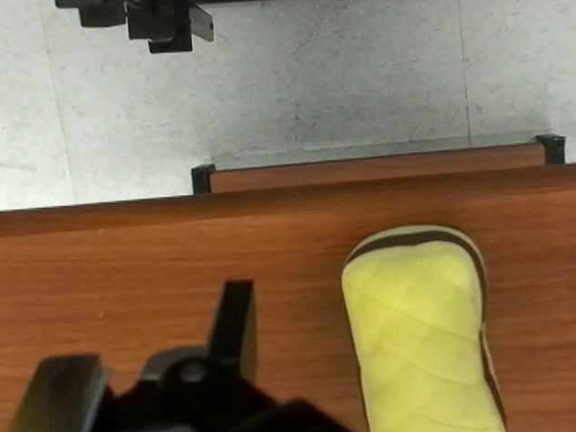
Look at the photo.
Out of point (352,294) and point (202,153), closest to the camera is point (352,294).
The vector from point (405,342) to the soft yellow striped plushy seen at (426,340) has a length of 0.3 in.
Relative to the camera, point (350,340) sits at a depth of 10.3 in.
The depth of the soft yellow striped plushy seen at (426,340) is 9.3 in.
